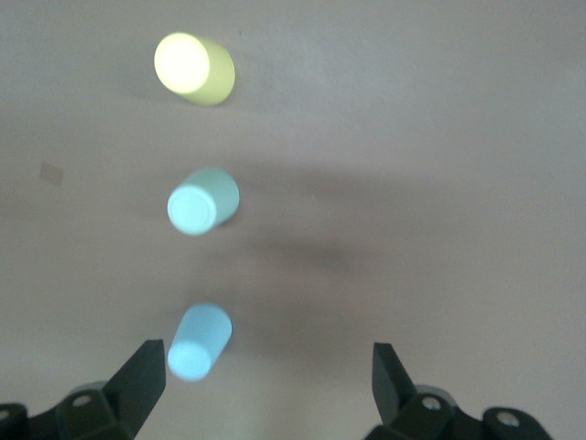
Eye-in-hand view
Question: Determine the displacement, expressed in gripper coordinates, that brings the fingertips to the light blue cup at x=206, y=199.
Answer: left by 83 mm, then up by 58 mm, then forward by 229 mm

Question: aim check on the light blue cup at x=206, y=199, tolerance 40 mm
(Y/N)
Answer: N

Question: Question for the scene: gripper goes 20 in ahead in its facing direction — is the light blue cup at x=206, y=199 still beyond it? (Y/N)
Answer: N

